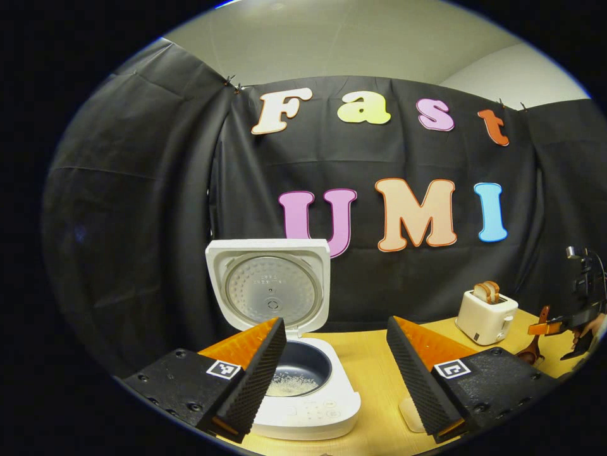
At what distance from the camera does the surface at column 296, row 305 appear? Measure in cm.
38.9 cm
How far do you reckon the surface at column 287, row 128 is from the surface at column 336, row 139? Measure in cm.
22.9 cm
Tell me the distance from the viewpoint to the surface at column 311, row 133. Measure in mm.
754 mm
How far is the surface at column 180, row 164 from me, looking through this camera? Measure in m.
0.607 m
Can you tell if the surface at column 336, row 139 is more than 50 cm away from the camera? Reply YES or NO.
YES
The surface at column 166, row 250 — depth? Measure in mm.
560 mm
